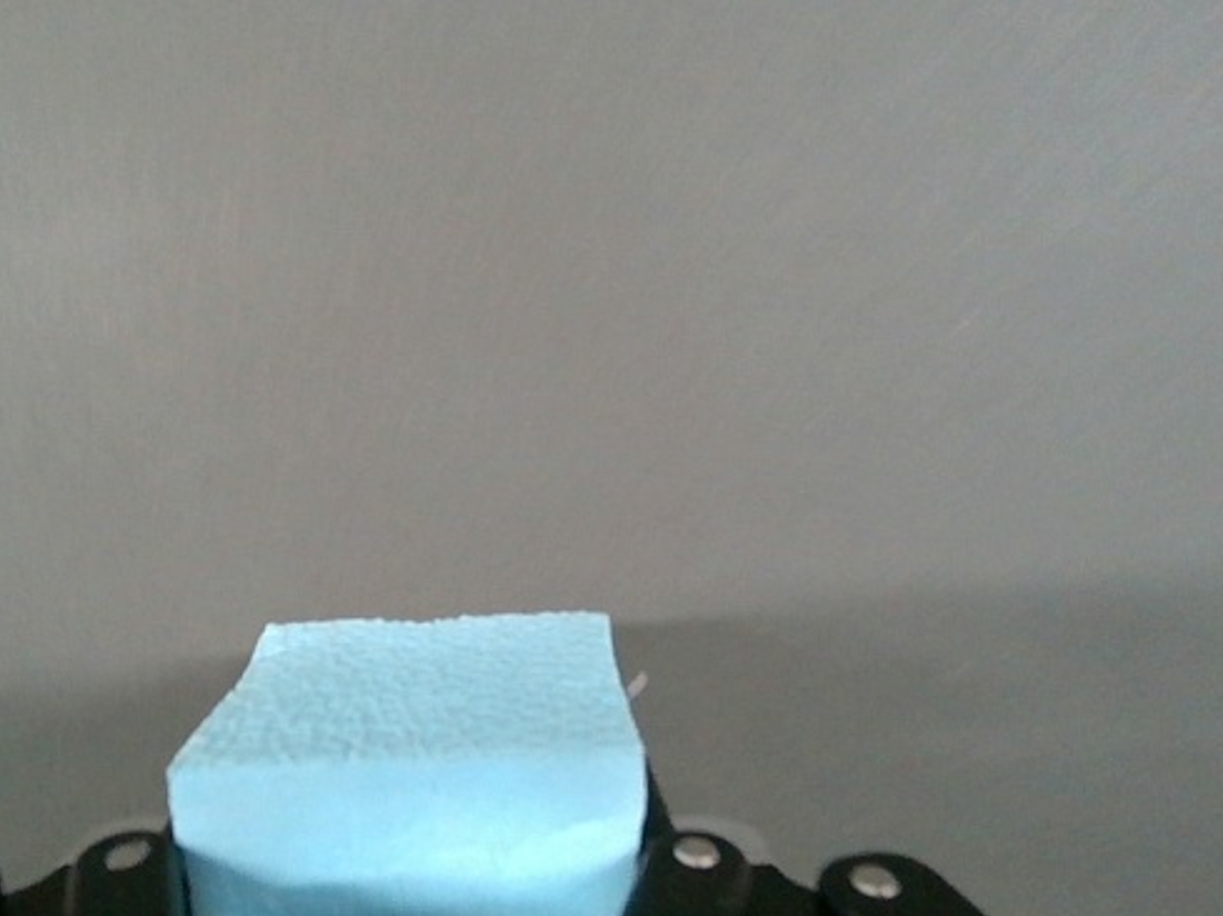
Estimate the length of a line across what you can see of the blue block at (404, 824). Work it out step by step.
Actual size: about 5.9 cm
Endpoints: (173, 824), (641, 824)
Size in the image = 641 - 173 = 468 px
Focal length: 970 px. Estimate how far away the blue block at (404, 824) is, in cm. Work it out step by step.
Depth = focal length * actual size / size in the image = 970 * 5.9 / 468 = 12.2 cm
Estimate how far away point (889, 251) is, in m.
0.230
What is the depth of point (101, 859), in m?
0.115
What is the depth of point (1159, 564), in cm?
23.0
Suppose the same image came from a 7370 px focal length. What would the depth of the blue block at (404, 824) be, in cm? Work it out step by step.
Depth = focal length * actual size / size in the image = 7370 * 5.9 / 468 = 92.9 cm
